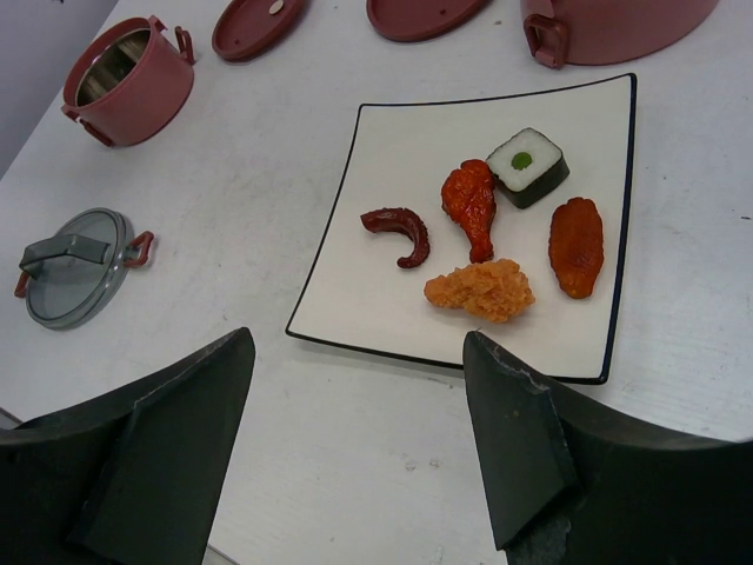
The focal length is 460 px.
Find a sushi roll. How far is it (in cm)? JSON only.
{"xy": [530, 167], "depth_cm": 30.5}
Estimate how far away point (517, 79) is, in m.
0.378
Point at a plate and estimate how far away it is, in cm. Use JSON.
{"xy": [361, 303], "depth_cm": 33.8}
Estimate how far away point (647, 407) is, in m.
0.252
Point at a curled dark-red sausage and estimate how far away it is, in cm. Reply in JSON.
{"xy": [401, 220], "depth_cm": 34.1}
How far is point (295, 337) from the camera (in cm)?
34.2
